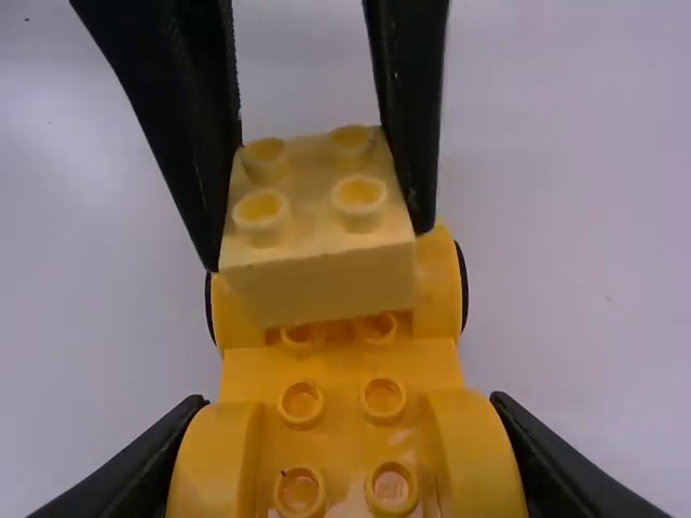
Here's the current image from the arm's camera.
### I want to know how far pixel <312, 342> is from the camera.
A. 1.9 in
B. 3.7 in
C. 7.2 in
B. 3.7 in

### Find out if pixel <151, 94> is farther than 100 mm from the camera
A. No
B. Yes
A. No

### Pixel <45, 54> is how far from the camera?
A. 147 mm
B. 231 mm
B. 231 mm

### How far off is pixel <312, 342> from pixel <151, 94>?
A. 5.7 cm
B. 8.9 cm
A. 5.7 cm

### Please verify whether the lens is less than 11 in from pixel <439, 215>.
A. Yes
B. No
A. Yes

